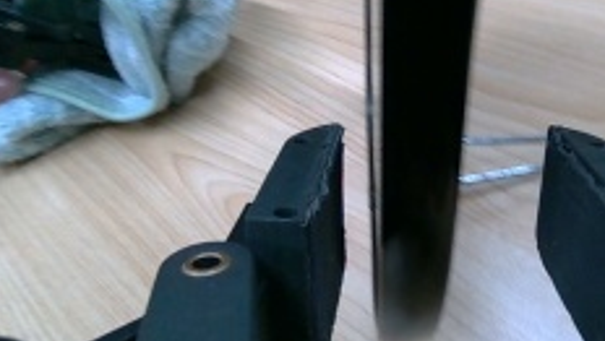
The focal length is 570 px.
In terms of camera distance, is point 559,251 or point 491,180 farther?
point 491,180

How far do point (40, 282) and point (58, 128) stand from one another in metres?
0.093

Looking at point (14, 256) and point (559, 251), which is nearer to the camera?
point (559, 251)

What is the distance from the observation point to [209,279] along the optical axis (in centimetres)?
7.2

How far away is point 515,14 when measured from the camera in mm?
290

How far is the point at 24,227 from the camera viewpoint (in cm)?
26.0

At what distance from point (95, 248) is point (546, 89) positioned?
0.198 metres

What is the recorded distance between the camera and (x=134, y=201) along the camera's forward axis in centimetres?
25.4

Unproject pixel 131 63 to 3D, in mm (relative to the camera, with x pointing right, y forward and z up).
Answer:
(-75, 268, 48)

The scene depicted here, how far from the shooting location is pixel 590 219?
0.080 meters

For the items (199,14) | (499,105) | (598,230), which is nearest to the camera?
(598,230)

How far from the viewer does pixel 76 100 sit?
11.41 inches

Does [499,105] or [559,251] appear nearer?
[559,251]

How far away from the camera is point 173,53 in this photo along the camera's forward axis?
270mm

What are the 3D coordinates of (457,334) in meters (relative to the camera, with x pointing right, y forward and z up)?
(0.046, 0.164, -0.049)

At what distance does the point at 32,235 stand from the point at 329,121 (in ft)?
0.435

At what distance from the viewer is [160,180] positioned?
0.855 feet

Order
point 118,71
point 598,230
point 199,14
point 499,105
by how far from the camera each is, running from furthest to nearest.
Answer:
point 118,71, point 199,14, point 499,105, point 598,230

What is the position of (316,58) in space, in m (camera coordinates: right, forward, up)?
(0.009, 0.306, 0.060)

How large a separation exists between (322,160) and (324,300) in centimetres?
2.3

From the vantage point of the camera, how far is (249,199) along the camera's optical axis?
0.770ft

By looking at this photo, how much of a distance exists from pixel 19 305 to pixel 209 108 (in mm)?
120

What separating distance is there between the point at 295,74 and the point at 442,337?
173 millimetres
